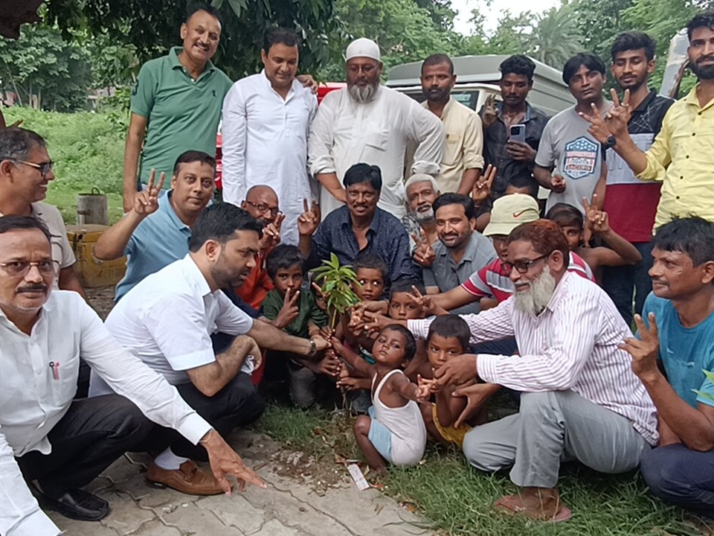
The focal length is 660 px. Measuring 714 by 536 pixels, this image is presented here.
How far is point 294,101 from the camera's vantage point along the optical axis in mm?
4508

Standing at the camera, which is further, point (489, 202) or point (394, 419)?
point (489, 202)

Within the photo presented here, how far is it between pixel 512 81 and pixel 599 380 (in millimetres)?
2899

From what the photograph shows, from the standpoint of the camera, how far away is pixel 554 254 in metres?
3.00

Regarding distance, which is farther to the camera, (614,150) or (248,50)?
(248,50)

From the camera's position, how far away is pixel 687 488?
107 inches

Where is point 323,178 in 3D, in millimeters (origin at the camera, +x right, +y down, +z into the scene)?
(-234, -615, 4541)

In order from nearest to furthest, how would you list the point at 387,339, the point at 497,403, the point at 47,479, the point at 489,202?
the point at 47,479, the point at 387,339, the point at 497,403, the point at 489,202

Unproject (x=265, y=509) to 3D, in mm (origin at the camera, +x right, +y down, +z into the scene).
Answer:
(-413, 1092, 2983)

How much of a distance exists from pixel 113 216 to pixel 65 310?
9.07m

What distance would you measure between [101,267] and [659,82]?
49.6 ft

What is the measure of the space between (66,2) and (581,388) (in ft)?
18.7

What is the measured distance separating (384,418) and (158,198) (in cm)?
166

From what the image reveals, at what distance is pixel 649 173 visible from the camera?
390cm

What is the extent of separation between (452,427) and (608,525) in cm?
83

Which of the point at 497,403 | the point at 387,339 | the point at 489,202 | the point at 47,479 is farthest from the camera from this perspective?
the point at 489,202

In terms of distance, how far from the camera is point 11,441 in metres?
2.50

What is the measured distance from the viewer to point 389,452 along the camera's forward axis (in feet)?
10.7

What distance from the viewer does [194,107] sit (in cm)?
439

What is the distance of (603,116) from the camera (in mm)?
4457

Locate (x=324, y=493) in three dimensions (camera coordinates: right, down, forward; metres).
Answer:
(-0.16, 1.08, 3.17)

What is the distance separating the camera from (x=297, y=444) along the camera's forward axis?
3.62 m

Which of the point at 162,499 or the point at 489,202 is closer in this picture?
the point at 162,499
